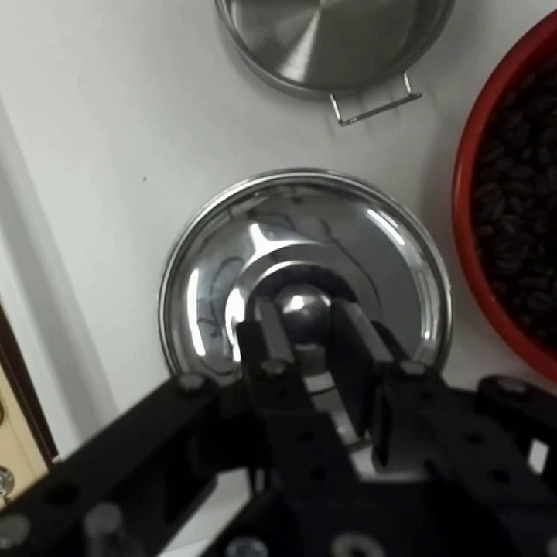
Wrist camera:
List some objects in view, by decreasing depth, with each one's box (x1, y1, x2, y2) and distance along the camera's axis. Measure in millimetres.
metal pot: [216, 0, 455, 126]; 265 mm
dark coffee bean: [526, 291, 552, 313]; 246 mm
dark coffee bean: [473, 182, 502, 201]; 243 mm

